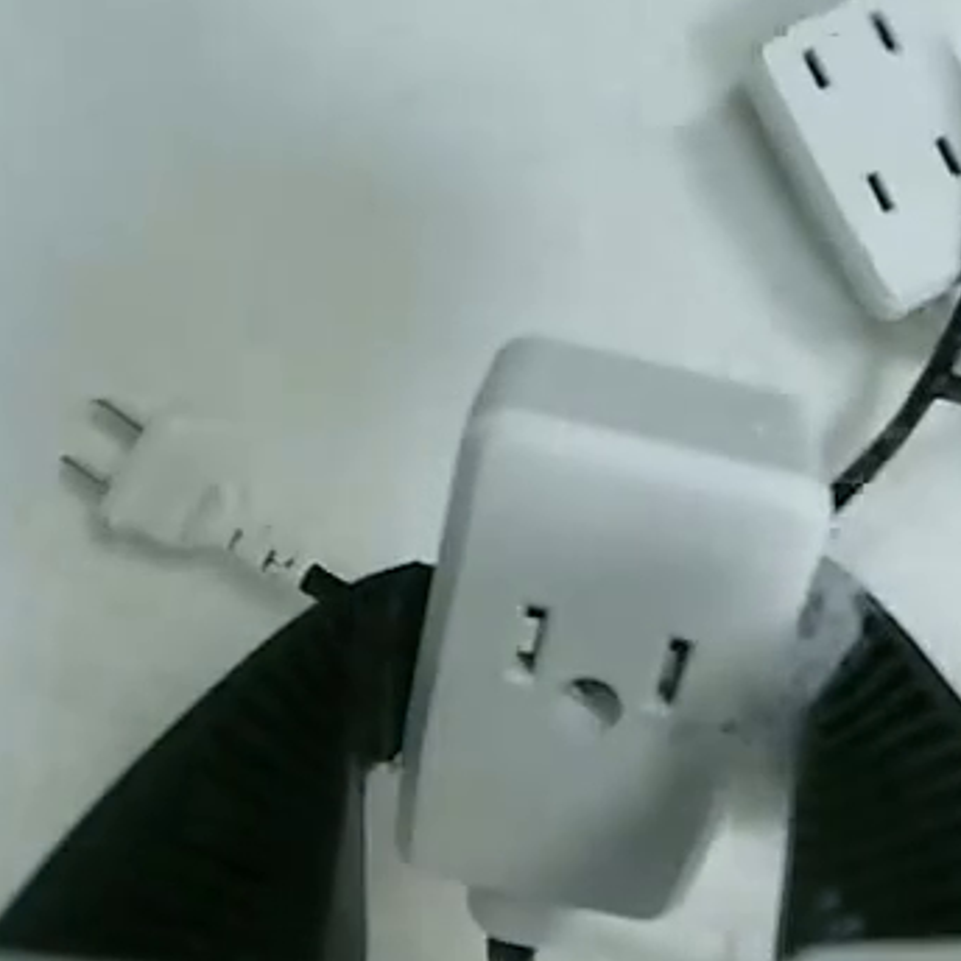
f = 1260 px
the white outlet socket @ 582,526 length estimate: 5.4 centimeters
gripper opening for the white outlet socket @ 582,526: 3.5 centimeters
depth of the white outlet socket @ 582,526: 10.9 centimeters
